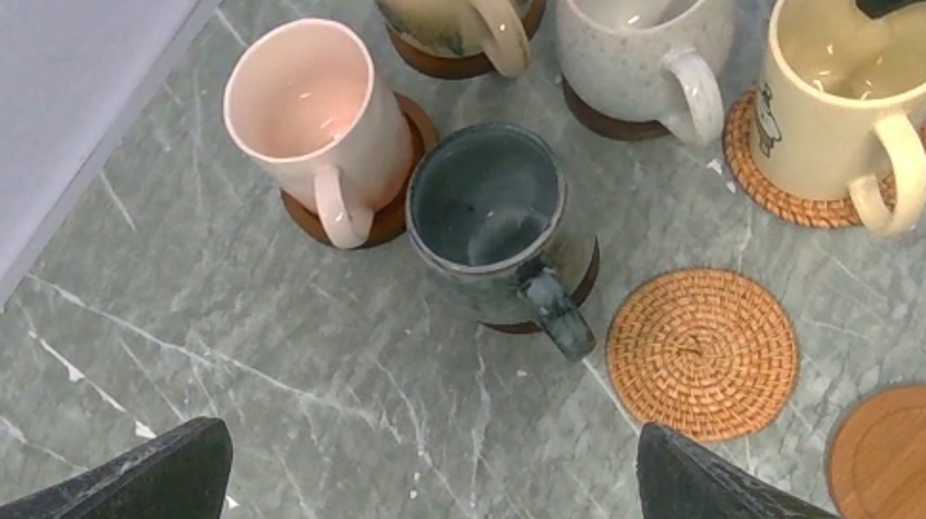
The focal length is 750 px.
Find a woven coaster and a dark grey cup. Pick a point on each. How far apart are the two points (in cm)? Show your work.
Woven coaster: at (701, 344), depth ≈ 40.4 cm
Dark grey cup: at (489, 178), depth ≈ 41.4 cm
Difference in the image plane ≈ 14.7 cm
Depth difference = 41.4 - 40.4 = 1.0 cm
Straight-line distance = √(difference in the image plane² + depth difference²) = √(14.7² + 1.0²) = 14.7 cm
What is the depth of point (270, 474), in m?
0.458
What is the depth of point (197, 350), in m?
0.493
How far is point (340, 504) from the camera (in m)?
0.441
